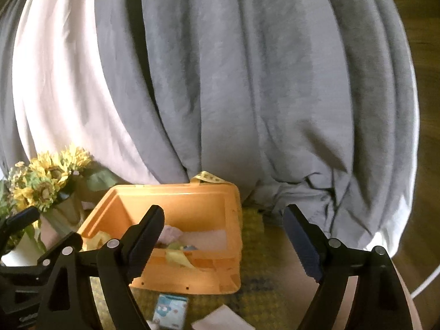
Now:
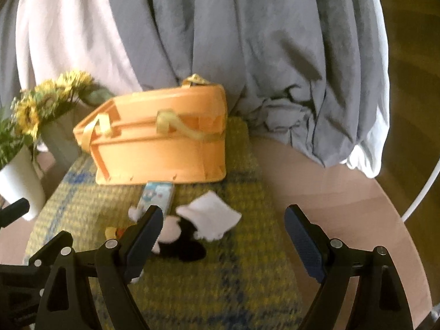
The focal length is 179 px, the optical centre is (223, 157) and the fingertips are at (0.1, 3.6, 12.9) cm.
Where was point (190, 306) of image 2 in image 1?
out of view
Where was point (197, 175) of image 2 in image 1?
[211, 286]
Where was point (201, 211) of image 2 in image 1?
[215, 325]
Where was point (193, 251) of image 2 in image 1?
out of view
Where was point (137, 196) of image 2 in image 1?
[151, 303]
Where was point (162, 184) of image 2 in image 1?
[176, 299]
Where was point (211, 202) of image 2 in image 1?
[225, 316]
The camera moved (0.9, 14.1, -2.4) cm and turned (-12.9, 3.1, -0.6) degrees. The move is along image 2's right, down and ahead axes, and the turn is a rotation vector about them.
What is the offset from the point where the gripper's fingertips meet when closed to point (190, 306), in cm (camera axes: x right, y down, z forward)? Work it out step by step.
Match in image 1: out of view, so can't triangulate
Depth ≈ 16.1 cm
Right of the camera ≈ -3.9 cm
Down from the camera ≈ 18.3 cm
From the fingertips = (right, down, depth) - fingertips = (-3.9, 18.3, 16.1) - (0.1, 3.6, 12.9) = (-4.0, 14.7, 3.2) cm
Between the fingers? no
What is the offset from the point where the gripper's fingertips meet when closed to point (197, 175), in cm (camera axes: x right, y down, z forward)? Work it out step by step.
Match in image 1: (211, 286)
Lens distortion: too large to triangulate
Depth ≈ 33.9 cm
Right of the camera = (x - centre x) × depth / focal length = (197 - 223) × 33.9 / 179 = -4.9 cm
Down from the camera = (y - centre y) × depth / focal length = (175 - 157) × 33.9 / 179 = 3.4 cm
From the fingertips = (right, down, depth) - fingertips = (-4.9, 3.4, 33.9) - (0.1, 3.6, 12.9) = (-5.0, -0.2, 21.0) cm
Between the fingers? no
